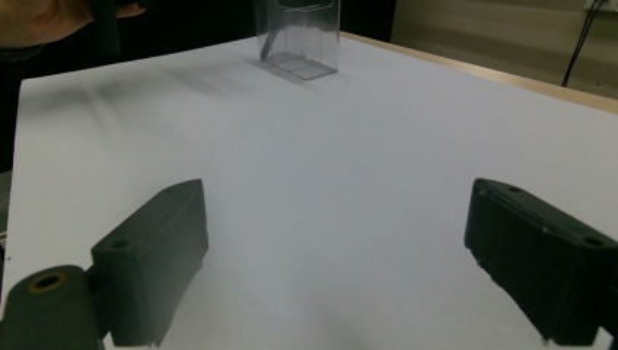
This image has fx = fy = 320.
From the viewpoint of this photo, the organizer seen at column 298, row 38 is 39.1 centimeters away.
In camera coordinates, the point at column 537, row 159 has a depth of 25.7 centimeters.
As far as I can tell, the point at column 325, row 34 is 40.2 centimeters from the camera.
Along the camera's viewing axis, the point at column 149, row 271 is 6.4 centimeters out.
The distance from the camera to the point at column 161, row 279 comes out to 6.9 centimeters.
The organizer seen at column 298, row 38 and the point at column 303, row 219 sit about 26.5 centimeters from each other.
